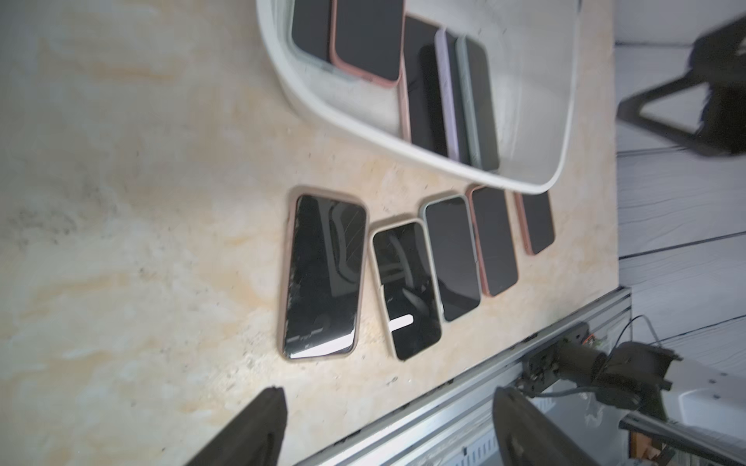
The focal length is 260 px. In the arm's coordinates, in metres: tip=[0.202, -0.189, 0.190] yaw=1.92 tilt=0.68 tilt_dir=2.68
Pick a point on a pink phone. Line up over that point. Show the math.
Pink phone: at (366, 34)
Going straight down, the gripper lands at: (289, 299)
Error right in the image ≈ 0.076 m
Error up in the image ≈ 0.245 m
Image right, in the arm's axes = (cos(yaw), sin(yaw)) = (cos(1.92), sin(1.92)) = (-0.342, 0.940)
Image up, in the arm's axes = (-sin(yaw), cos(yaw)) = (-0.940, -0.342)
Move = error right × image right + error up × image up = 0.076 × (-0.342, 0.940) + 0.245 × (-0.940, -0.342) = (-0.256, -0.012) m
New position = tip + move = (0.202, -0.189) + (-0.256, -0.012) = (-0.054, -0.201) m
Distance to move = √((-0.256)² + (-0.012)²) = 0.256 m
Lined up already (within 0.02 m)? 0.256 ≥ 0.02, so no
